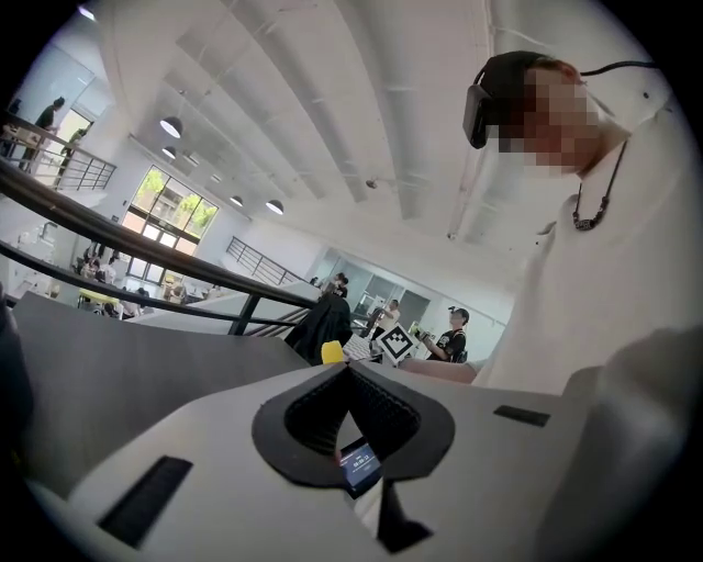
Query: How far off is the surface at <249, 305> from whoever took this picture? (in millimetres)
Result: 841 mm
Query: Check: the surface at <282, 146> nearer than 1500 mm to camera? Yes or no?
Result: No
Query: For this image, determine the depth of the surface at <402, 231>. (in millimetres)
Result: 3989 mm
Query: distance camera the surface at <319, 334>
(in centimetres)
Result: 118.7 cm
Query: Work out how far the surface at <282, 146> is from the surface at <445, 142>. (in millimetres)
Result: 3226 mm
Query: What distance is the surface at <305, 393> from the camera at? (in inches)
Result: 2.6 in
